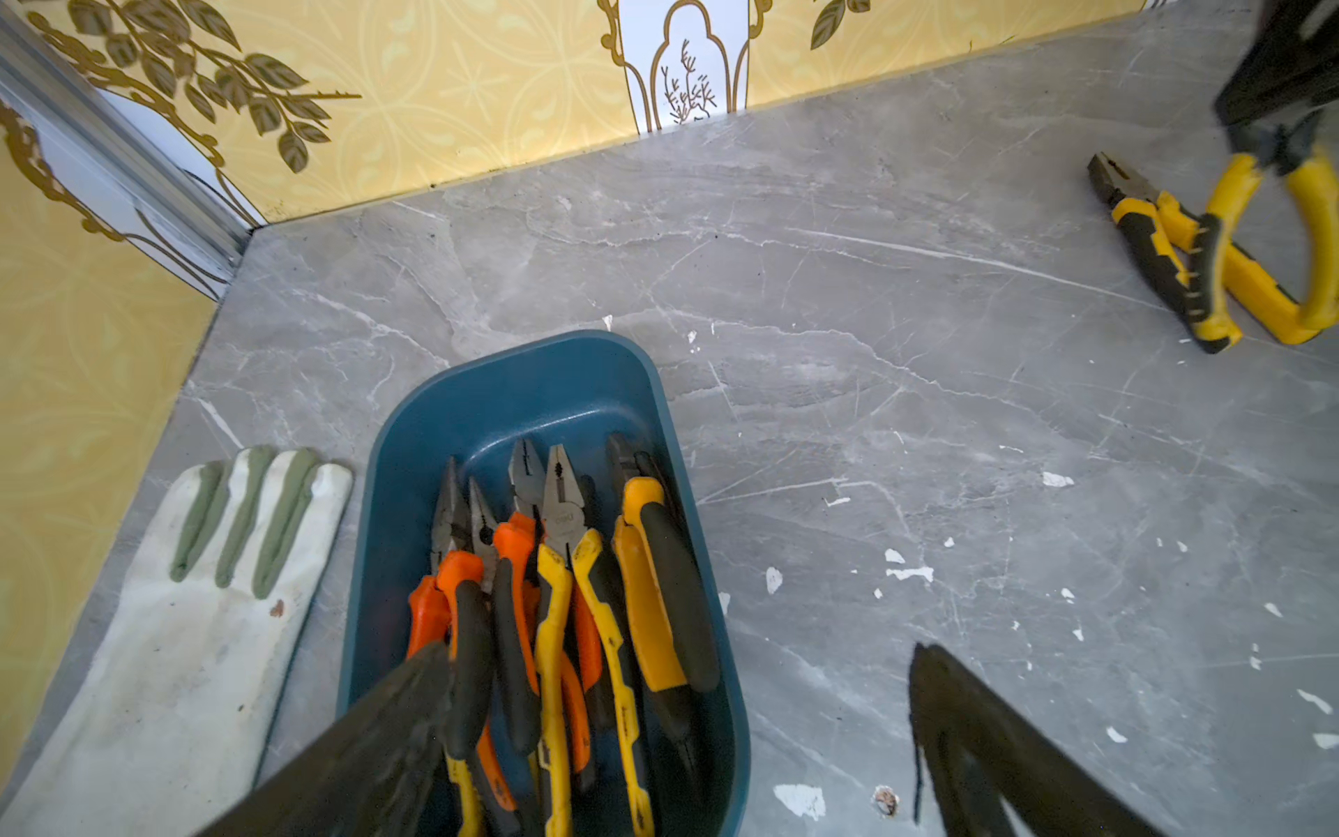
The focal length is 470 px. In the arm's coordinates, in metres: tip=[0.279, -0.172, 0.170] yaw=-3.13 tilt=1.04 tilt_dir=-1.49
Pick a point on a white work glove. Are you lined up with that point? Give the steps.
White work glove: at (150, 757)
Where the gripper would land if lowered vertically: (702, 691)
Offset right in the picture ≈ -0.301 m
Offset up in the picture ≈ -0.023 m
Picture right, in the arm's axes = (cos(yaw), sin(yaw)) = (cos(-3.13), sin(-3.13)) = (-1.000, -0.012)
Picture up, in the arm's axes = (-sin(yaw), cos(yaw)) = (0.012, -1.000)
Move = offset right × picture right + offset up × picture up = -0.301 × (-1.000, -0.012) + (-0.023) × (0.012, -1.000) = (0.301, 0.027) m
Target = tip + move = (0.279, -0.172) + (0.301, 0.027) = (0.580, -0.145) m
Distance to move = √(0.301² + 0.027²) = 0.302 m
Lined up (within 0.02 m)? 0.302 ≥ 0.02, so no
